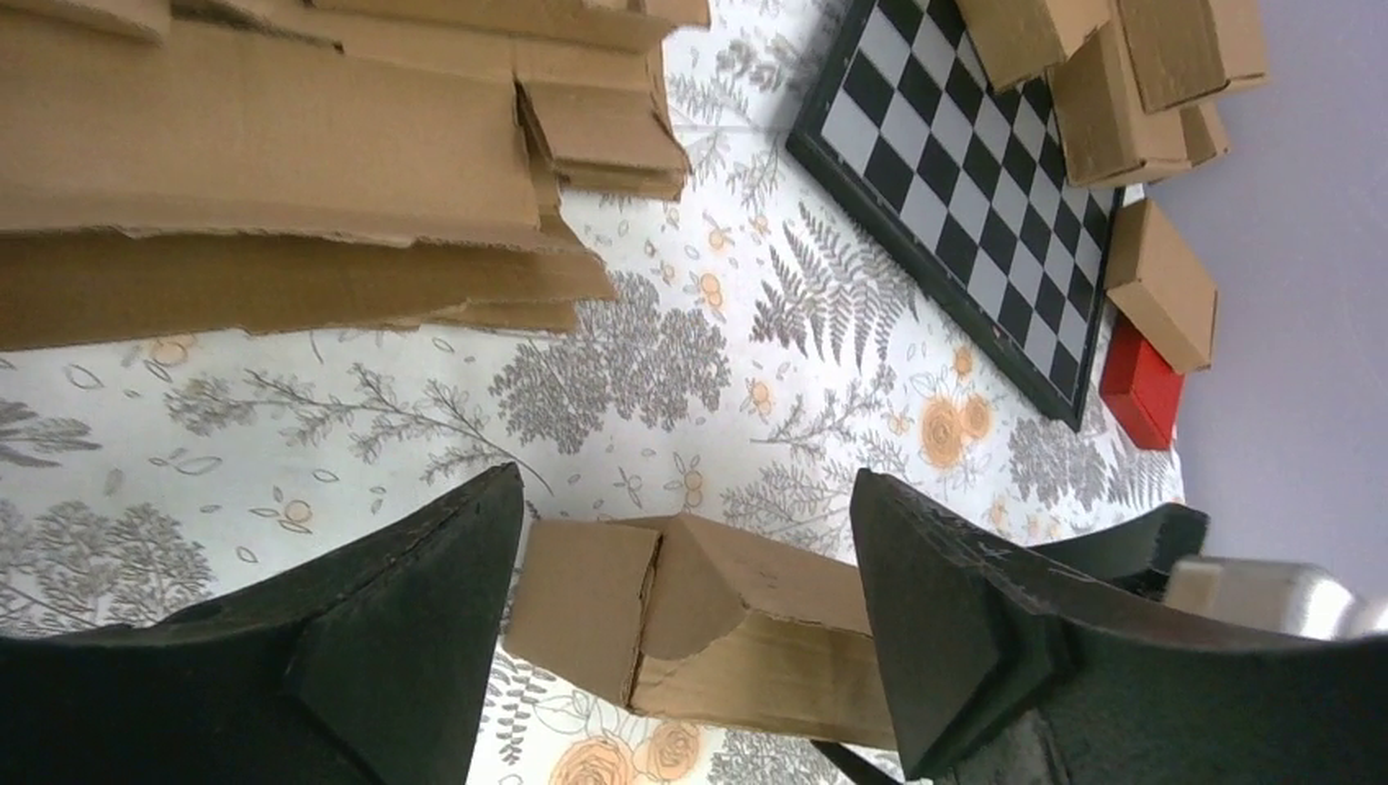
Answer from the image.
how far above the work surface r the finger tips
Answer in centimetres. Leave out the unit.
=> 14.7
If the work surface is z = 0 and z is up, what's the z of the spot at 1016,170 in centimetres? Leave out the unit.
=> 2.2
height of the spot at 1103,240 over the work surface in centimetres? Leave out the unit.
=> 2.1
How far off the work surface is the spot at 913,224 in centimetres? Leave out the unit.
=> 2.0
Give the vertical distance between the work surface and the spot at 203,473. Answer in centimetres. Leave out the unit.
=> 0.0
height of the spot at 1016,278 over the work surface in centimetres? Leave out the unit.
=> 2.1
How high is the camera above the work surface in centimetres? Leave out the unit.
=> 27.0
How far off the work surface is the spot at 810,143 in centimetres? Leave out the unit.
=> 2.0
